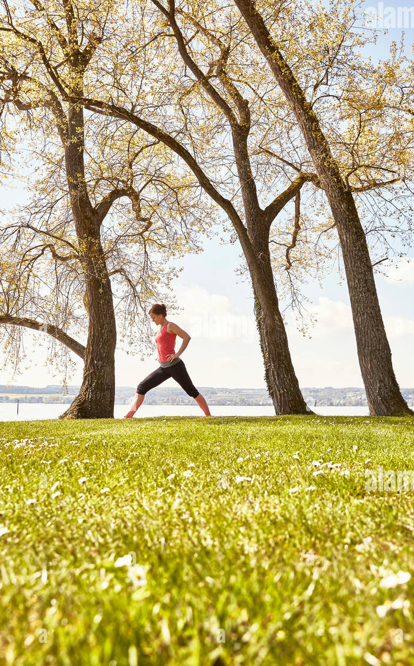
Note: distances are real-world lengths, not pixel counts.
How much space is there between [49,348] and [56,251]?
4.08 m

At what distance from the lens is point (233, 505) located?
9.57ft

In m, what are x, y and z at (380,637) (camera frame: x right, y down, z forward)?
(0.53, 0.94, 1.32)

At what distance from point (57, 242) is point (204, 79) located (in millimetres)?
8534

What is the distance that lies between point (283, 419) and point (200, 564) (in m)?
9.57

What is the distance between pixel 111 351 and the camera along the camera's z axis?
15.3 m

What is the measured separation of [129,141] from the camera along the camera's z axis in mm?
14514

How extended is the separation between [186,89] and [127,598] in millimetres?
14712

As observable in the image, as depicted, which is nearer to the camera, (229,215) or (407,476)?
(407,476)

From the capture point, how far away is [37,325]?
1848 cm

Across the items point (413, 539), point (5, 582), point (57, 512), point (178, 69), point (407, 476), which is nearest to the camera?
point (5, 582)

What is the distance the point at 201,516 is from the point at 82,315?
17788mm

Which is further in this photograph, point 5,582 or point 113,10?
point 113,10

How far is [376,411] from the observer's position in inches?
470

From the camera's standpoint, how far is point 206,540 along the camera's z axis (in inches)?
89.8

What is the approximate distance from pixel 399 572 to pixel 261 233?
14.5 meters

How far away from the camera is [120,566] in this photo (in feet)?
6.30

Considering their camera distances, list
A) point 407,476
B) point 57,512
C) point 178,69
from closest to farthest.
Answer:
point 57,512, point 407,476, point 178,69

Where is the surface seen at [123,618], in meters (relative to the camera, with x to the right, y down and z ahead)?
(-0.28, 0.94, 1.44)

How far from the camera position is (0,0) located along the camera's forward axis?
39.3 ft

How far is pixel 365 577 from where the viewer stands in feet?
5.73

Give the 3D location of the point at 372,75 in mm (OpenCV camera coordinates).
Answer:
(4665, -7219, 12849)

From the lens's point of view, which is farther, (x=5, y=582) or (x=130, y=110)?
(x=130, y=110)
